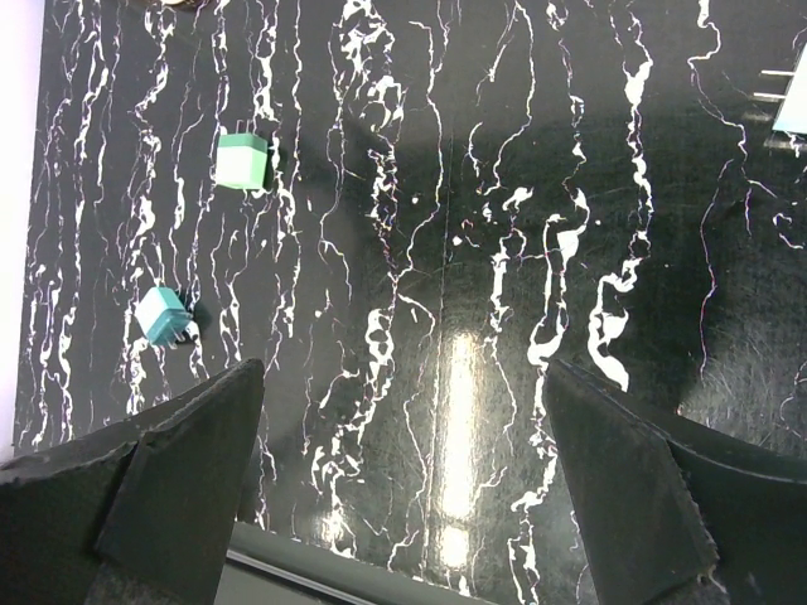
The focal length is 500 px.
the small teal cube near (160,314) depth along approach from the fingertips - 8.7 in.
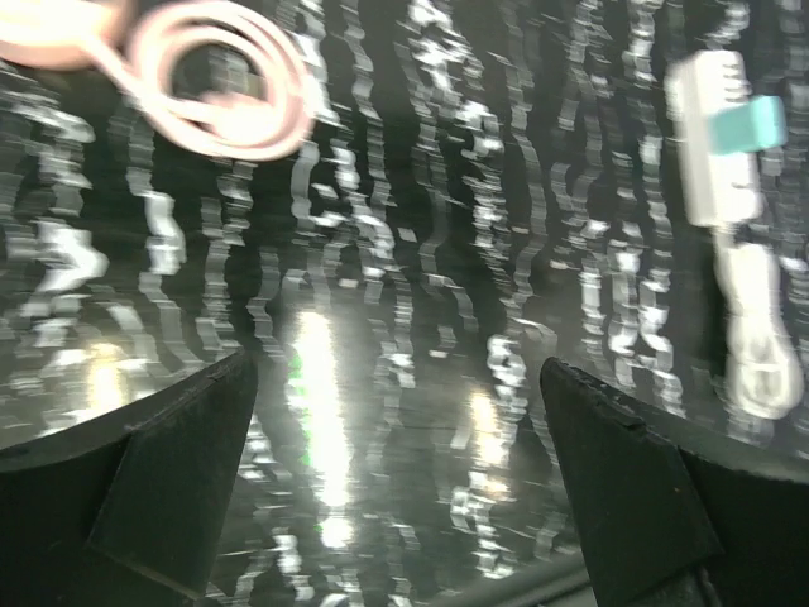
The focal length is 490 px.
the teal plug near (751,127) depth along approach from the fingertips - 12.3 in.
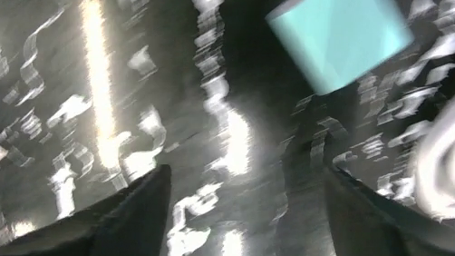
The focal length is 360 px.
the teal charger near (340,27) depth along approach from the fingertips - 1.7 in.
